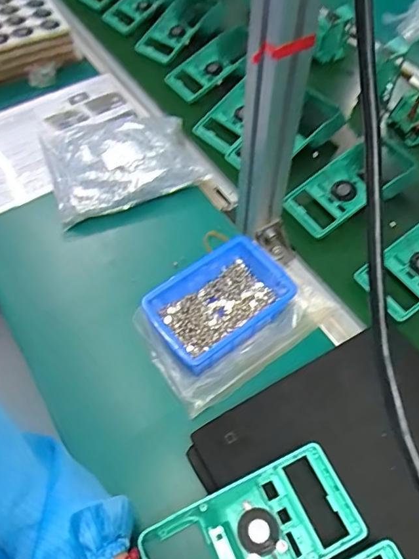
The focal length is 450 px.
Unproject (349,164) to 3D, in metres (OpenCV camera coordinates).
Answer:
(0.198, -0.163, 0.633)

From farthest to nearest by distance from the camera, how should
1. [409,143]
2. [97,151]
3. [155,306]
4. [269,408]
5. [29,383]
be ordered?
[29,383]
[409,143]
[97,151]
[155,306]
[269,408]

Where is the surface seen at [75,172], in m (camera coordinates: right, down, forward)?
(-0.181, -0.144, 0.599)

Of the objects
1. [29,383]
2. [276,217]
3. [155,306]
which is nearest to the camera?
[155,306]

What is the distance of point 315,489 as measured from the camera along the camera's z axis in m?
0.384

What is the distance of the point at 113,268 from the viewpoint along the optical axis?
0.579 m

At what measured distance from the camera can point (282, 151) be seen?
467 millimetres

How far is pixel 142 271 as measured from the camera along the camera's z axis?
1.892 feet

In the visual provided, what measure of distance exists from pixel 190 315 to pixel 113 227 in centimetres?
18.3

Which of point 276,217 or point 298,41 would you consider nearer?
point 298,41

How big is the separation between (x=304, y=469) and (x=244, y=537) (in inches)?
2.99

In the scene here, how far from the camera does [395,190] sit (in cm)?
58.6

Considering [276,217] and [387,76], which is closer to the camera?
[276,217]

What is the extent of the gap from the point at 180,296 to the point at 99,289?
123 mm

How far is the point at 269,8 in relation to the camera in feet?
1.148

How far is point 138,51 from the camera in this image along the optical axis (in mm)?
831

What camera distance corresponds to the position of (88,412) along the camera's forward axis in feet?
1.676

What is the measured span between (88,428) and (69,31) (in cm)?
65.4

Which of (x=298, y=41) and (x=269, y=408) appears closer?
(x=298, y=41)

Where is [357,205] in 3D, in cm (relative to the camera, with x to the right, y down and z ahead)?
(19.4, -9.8, 58.8)

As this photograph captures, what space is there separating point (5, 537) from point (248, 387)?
253mm

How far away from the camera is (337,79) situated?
0.857 metres

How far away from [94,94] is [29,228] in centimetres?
29.9
